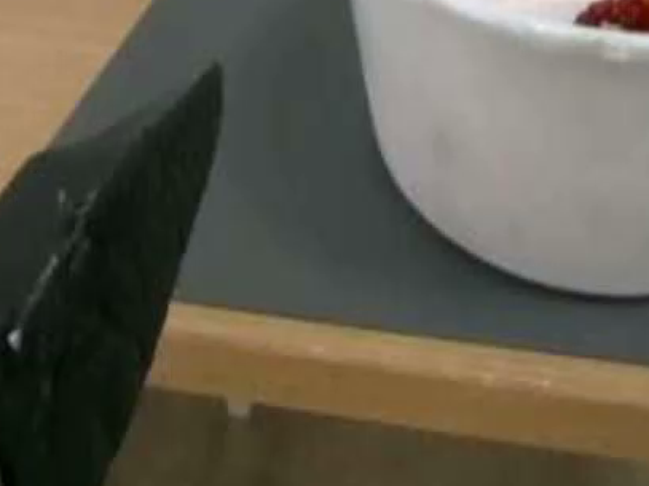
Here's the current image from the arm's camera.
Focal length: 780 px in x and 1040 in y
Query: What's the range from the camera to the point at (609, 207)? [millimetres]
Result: Its depth is about 255 mm.
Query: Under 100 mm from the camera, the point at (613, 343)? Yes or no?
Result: No.
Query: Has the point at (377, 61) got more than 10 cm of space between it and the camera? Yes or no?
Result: Yes.
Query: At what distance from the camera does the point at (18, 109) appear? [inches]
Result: I'd say 15.3 in.
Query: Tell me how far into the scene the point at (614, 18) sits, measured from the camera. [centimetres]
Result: Somewhere near 35.4 cm.
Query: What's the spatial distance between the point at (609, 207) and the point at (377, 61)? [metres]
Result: Just about 0.094 m.
